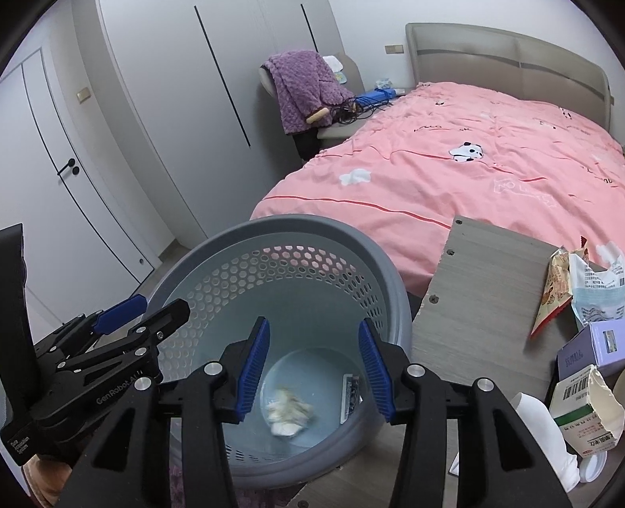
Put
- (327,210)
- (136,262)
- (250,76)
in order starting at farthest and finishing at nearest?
(136,262)
(250,76)
(327,210)

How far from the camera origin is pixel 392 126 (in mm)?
737

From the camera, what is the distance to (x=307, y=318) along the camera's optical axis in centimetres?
34.8

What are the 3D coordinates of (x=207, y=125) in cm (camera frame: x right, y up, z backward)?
(-53.4, 65.7, -103.6)

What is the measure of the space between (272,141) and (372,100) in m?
0.69

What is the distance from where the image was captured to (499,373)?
0.388 ft

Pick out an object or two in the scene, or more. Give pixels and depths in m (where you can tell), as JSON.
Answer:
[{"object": "purple box", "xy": [595, 346]}, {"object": "blue-patterned card box", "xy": [350, 396], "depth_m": 0.322}, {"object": "grey perforated trash basket", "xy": [313, 230], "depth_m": 0.257}, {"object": "torn carton", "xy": [583, 412]}, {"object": "wooden table", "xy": [484, 298], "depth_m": 0.163}, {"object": "white bottle", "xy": [544, 437]}]

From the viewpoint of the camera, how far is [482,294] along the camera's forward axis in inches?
6.53

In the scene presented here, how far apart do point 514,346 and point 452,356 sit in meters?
0.06

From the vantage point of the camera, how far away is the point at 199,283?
0.907 feet

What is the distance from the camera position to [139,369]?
0.09m

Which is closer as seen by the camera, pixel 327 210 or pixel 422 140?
pixel 327 210

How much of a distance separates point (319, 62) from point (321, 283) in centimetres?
129.8

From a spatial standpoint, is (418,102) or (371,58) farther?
(371,58)

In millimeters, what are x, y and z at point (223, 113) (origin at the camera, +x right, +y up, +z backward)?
(-473, 752, -1081)

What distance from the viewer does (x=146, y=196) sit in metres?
1.33

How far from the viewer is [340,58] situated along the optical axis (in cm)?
141.2

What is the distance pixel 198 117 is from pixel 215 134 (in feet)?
0.45
